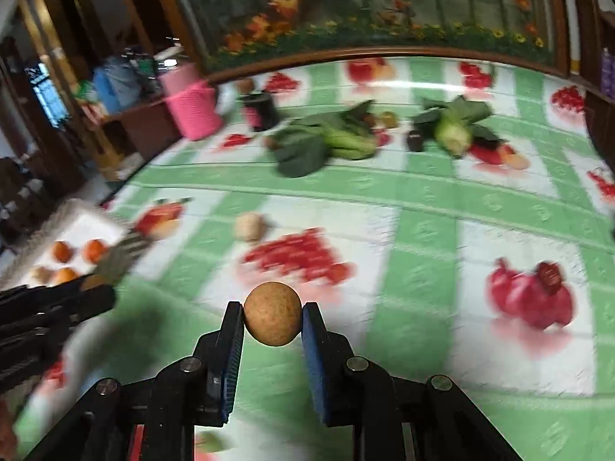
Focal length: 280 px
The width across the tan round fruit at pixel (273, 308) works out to 1 in.
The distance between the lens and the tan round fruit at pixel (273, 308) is 4 in.
